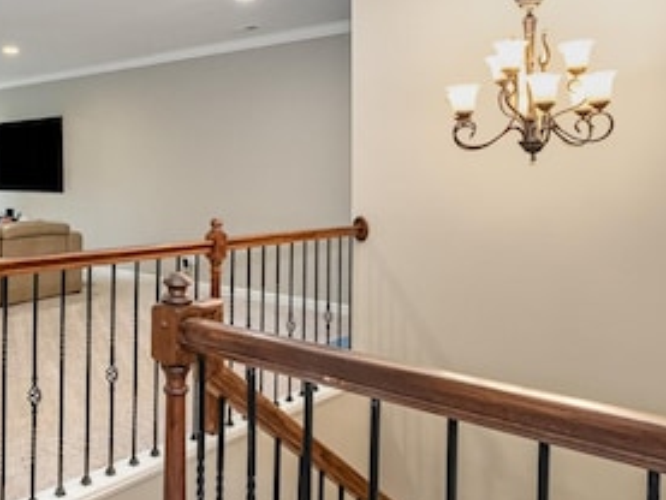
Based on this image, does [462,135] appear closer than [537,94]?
No

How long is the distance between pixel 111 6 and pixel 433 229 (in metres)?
2.86

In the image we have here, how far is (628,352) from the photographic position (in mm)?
3326

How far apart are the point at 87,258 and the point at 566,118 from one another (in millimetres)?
2306

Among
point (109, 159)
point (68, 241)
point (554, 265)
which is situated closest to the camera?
point (554, 265)

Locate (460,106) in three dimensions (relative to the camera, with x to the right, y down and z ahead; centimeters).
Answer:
(50, -62, 292)

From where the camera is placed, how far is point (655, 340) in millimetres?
3269

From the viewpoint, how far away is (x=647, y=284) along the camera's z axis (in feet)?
10.7

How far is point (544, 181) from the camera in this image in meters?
3.41

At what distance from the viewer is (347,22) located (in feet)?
17.7

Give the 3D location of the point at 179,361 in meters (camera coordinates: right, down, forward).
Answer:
(-0.34, 0.24, 1.41)

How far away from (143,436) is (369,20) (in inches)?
101

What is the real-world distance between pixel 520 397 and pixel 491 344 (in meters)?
2.65

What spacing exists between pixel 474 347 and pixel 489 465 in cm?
61

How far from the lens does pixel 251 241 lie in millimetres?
3212

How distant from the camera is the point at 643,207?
3234mm

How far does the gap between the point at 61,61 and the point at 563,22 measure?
209 inches

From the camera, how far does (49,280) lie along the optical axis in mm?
5613

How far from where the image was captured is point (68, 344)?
4.49 metres

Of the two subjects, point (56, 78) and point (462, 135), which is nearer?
point (462, 135)

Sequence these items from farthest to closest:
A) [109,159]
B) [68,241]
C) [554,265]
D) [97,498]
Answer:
1. [109,159]
2. [68,241]
3. [554,265]
4. [97,498]

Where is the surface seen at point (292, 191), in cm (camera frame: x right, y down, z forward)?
(-41, -54, 590)

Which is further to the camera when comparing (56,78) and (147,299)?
(56,78)
